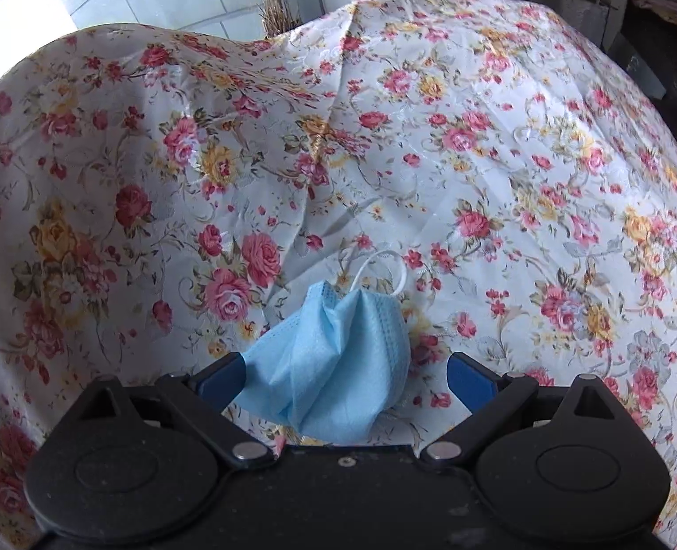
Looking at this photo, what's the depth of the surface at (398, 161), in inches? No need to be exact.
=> 9 in.
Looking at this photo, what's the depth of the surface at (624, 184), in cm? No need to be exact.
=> 18 cm.
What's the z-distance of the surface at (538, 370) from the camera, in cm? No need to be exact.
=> 16 cm.
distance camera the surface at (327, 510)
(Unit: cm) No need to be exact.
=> 4 cm.
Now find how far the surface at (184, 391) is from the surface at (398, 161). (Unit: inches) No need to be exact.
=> 8 in.
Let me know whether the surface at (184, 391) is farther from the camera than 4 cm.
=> Yep.
